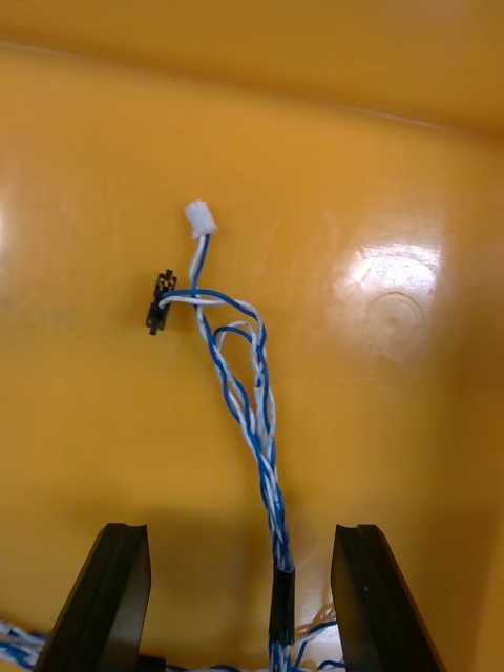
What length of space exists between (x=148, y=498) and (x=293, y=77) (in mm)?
112

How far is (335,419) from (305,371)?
0.054ft

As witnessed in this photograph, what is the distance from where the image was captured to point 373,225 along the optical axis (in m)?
0.11

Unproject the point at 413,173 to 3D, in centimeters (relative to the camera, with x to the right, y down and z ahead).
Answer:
(4.6, -4.4, 11.2)

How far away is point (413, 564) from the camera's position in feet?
0.41

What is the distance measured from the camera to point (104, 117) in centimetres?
9.9

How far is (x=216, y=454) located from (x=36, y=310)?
5.9cm

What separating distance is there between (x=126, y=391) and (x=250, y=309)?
3.8 cm

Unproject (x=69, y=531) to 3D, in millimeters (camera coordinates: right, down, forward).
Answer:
(-45, 51, 108)

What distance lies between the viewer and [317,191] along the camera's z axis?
0.11 metres

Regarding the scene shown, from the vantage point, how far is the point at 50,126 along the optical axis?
9.8cm

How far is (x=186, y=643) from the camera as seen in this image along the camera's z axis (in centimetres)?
11.5

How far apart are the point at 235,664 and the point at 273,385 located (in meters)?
0.08

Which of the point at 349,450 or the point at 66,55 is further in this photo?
the point at 349,450

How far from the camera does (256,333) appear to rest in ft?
0.36

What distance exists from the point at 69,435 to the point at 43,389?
1.3 cm

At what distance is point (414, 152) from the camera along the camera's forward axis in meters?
0.11

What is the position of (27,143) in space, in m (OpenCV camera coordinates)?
(-0.051, -0.046, 0.097)

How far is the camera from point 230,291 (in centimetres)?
10.7
